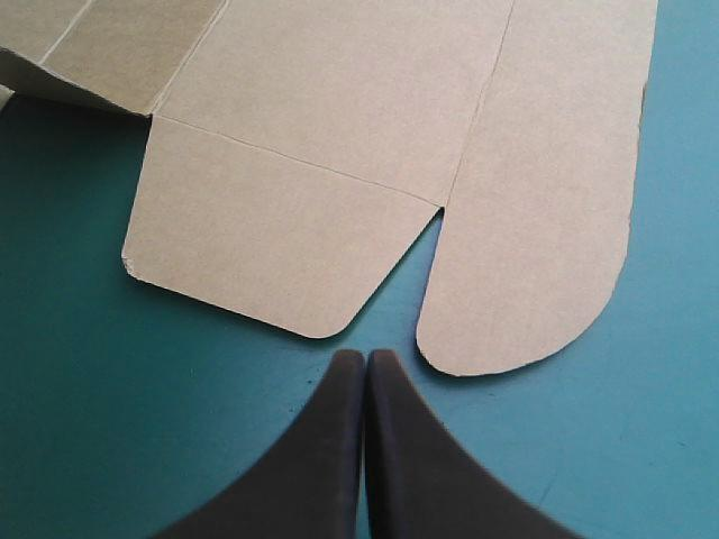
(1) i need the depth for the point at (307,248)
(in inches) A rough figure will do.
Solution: Approximately 10 in
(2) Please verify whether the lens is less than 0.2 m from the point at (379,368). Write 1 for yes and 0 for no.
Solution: 1
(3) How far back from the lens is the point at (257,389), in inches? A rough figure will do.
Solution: Approximately 9 in
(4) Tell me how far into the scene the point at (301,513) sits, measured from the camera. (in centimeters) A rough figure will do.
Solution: Approximately 6 cm
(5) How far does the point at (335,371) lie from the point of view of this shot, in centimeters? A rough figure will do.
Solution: Approximately 11 cm
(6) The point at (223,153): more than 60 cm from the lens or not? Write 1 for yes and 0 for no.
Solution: 0
